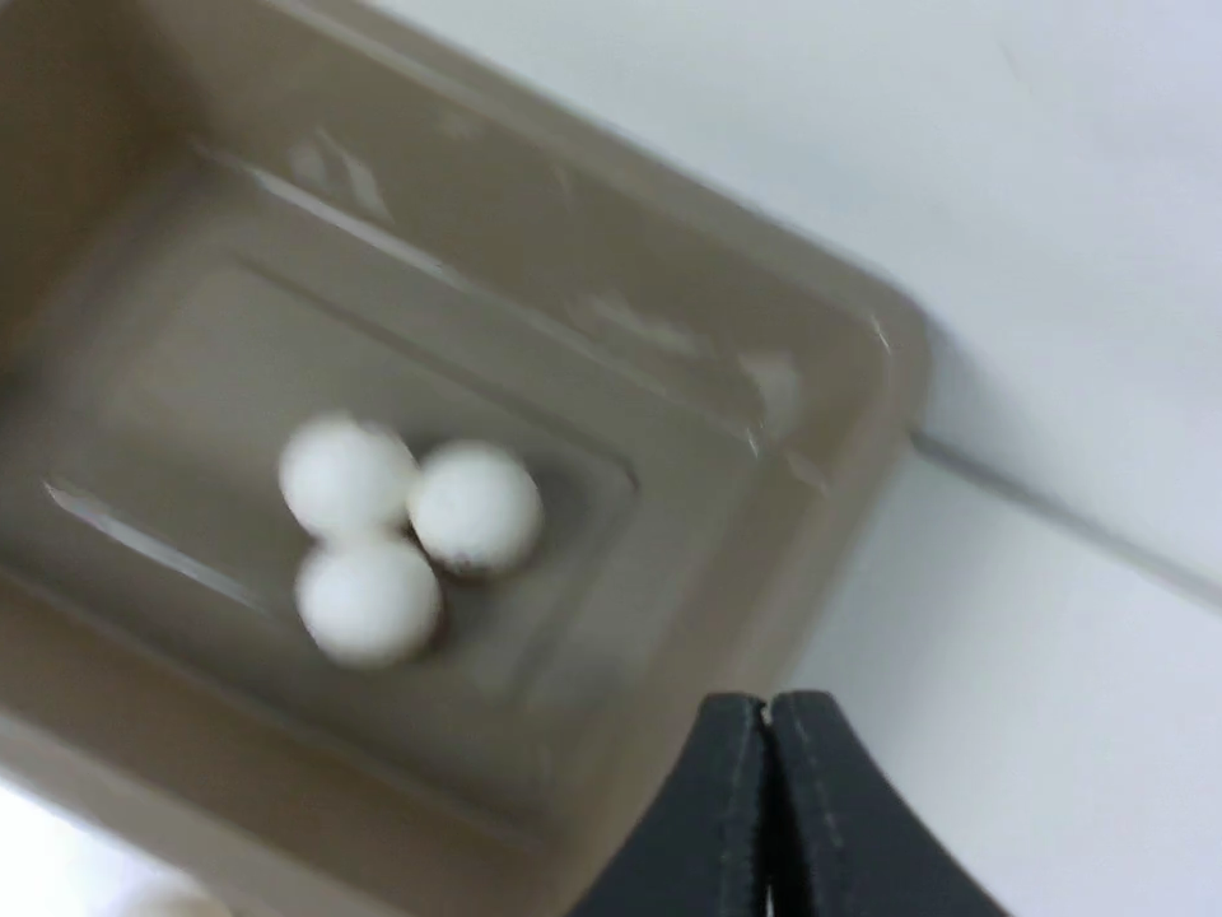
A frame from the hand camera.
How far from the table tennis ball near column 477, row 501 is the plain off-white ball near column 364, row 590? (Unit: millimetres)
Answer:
around 41 mm
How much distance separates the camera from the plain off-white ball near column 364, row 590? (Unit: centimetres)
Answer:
around 33.3 cm
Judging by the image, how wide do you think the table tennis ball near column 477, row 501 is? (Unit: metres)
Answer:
around 0.040 m
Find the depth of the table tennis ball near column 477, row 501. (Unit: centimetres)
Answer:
around 34.5 cm
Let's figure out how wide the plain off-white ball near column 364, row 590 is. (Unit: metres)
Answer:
around 0.040 m
